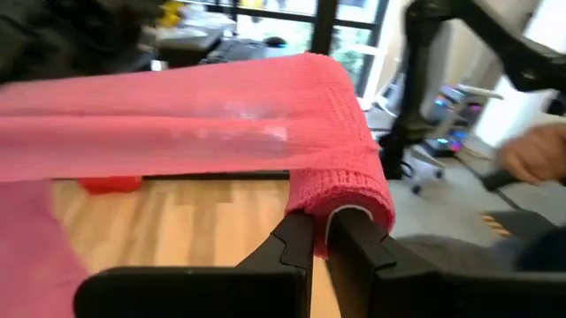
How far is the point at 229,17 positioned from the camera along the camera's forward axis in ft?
9.806

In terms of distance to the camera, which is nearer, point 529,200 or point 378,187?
point 378,187

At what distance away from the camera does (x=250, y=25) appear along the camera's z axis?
9.975 feet

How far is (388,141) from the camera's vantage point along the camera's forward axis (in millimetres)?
711

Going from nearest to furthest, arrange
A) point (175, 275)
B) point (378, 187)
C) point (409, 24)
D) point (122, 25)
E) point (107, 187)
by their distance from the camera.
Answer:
point (175, 275)
point (378, 187)
point (122, 25)
point (107, 187)
point (409, 24)

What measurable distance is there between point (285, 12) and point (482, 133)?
2.450 m

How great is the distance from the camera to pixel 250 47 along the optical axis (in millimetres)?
1170

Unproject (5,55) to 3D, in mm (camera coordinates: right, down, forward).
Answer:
(-171, -65, 173)

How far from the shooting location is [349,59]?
3338 mm

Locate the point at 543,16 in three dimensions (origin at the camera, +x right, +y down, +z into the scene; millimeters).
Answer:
(2243, -1270, 2461)

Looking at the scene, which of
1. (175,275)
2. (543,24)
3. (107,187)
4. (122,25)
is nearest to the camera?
(175,275)

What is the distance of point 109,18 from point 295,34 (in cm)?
324.9

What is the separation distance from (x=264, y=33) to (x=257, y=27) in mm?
92

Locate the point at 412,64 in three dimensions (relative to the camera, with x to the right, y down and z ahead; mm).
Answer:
(299, -231, 668)

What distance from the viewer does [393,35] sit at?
9.668 feet

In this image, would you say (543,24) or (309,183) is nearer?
(309,183)

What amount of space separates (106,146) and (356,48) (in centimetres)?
341.2

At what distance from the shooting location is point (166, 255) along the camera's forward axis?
1.559ft

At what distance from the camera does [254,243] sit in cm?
52.1

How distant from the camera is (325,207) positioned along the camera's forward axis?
0.090 metres

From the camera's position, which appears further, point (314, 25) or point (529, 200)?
point (529, 200)

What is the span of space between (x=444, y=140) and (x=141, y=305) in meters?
2.811

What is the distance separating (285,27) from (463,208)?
2460 millimetres
